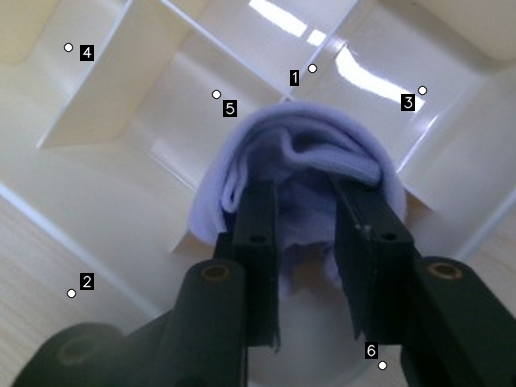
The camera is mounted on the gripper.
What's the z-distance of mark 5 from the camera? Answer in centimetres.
16.5

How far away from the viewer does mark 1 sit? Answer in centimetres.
15.2

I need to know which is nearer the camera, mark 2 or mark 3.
mark 3

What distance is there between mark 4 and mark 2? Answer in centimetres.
11.8

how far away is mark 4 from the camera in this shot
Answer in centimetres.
17.3

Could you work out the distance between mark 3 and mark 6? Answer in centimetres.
12.4

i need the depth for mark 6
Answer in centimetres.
17.2

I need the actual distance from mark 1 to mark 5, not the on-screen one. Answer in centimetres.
4.3

